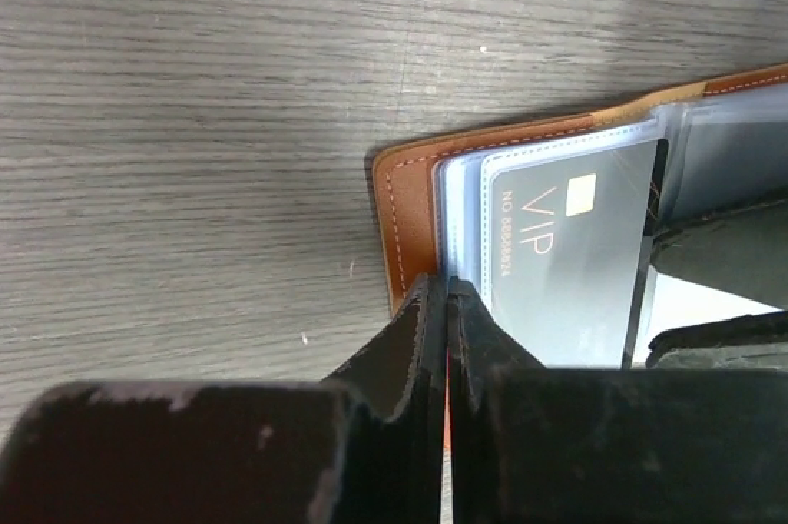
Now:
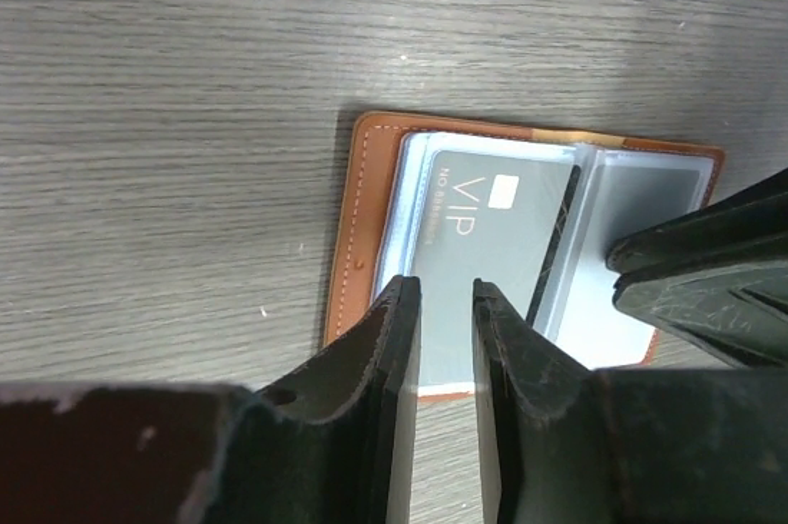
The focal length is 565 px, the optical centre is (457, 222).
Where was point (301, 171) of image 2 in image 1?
[356, 180]
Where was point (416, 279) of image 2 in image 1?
moved
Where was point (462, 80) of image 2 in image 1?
[547, 78]
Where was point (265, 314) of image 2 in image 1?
[307, 341]
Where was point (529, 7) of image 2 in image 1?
out of view
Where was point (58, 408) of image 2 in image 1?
on the gripper
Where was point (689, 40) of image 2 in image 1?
out of view
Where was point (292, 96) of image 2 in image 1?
[352, 92]
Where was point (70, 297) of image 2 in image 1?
[85, 321]
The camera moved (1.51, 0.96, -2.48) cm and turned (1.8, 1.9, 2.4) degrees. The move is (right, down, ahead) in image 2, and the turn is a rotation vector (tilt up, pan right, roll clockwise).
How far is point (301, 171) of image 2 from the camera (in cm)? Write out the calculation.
In image 1: (356, 180)
Lens distortion: small
With the camera's turn undone = (356, 180) rotated by (-1.8, -1.9, -2.4) degrees = (335, 202)
Parallax in x = 335 - 301 = 34 px
Pixels from centre = 335 - 457 = -122 px
Depth = (focal length * move right - pixels from centre * move ahead) / parallax = (565 * 1.51 - (-122) * (-2.48)) / 34 = (853.15 - 302.56) / 34 = 550.59 / 34 = 16.2 cm
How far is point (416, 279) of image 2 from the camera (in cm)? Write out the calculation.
In image 1: it moved, so can't triangulate
Depth ≈ 14.2 cm
